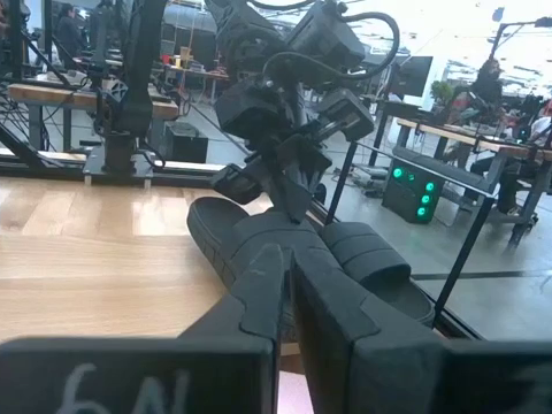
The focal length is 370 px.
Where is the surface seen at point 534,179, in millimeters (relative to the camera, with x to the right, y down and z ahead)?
(2195, -230, 3321)

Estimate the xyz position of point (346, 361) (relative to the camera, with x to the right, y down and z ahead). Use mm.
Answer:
(12, 27, 66)

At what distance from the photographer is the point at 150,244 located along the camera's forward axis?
0.410 metres

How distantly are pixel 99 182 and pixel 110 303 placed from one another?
0.427 meters

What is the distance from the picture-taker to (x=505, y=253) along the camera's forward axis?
121.29 inches

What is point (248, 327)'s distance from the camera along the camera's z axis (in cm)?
6.0

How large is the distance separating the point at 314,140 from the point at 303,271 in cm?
29.9

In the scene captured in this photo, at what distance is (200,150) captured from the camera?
8.381ft

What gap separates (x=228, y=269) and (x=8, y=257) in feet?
0.683

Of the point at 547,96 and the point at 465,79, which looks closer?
the point at 547,96

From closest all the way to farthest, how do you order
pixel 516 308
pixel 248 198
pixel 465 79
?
1. pixel 248 198
2. pixel 516 308
3. pixel 465 79

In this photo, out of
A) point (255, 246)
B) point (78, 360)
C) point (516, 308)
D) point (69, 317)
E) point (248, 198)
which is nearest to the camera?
point (78, 360)

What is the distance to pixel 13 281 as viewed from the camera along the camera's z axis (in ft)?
0.988

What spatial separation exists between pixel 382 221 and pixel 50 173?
304.5 centimetres

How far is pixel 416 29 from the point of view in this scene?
3.815 meters

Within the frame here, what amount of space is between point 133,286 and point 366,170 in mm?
4106

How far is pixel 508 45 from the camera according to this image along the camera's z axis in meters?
3.504

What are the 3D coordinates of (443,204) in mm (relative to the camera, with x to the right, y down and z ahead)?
(1599, -28, 3697)

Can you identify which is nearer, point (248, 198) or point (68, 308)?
point (68, 308)

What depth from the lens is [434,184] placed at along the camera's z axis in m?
3.334

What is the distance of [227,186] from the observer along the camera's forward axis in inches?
17.14

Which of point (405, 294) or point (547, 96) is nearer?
point (405, 294)

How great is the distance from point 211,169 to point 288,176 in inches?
18.32
